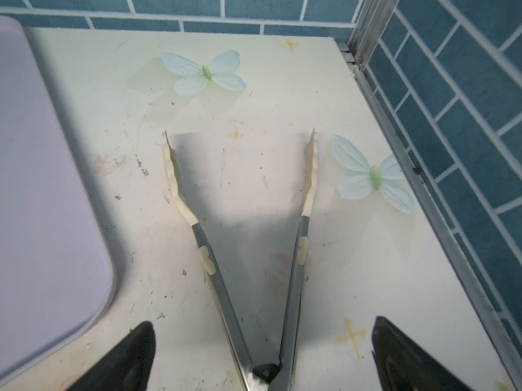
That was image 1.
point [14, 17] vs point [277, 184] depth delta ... 68 mm.
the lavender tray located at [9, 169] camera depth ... 193 mm.
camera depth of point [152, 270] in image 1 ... 173 mm.
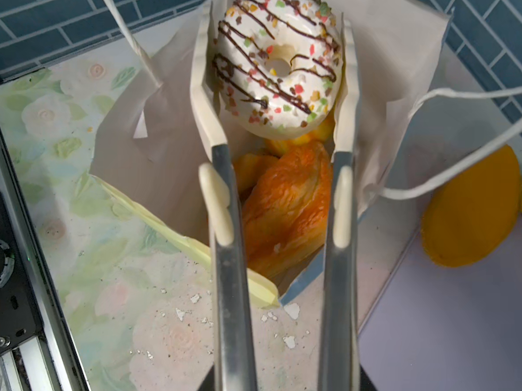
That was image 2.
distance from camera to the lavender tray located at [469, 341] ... 365 mm.
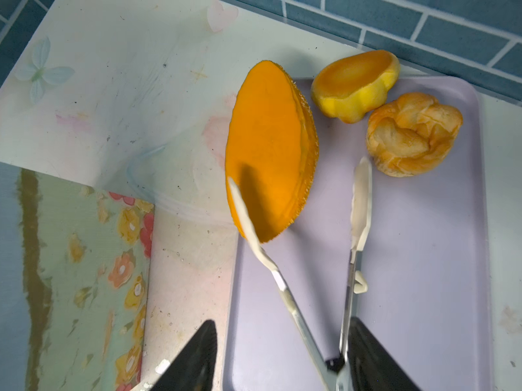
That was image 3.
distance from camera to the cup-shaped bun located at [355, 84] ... 220 mm.
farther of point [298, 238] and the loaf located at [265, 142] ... Point [298, 238].
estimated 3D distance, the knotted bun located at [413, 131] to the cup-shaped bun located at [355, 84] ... 73 mm.
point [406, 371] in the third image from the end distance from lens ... 71 mm.
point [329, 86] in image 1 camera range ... 312 mm.
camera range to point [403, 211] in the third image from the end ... 231 mm.
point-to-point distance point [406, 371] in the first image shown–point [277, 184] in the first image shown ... 172 mm.
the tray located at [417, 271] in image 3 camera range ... 227 mm.
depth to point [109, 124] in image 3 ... 346 mm.
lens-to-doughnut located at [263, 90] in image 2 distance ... 138 mm.
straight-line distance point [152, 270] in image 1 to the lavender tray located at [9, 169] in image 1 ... 156 mm.
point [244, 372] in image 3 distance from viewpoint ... 247 mm.
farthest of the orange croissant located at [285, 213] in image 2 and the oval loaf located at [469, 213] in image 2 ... The oval loaf.
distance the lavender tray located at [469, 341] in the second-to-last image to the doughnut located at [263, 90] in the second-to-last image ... 418 mm.
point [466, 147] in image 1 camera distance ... 260 mm.
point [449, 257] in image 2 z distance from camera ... 352 mm.
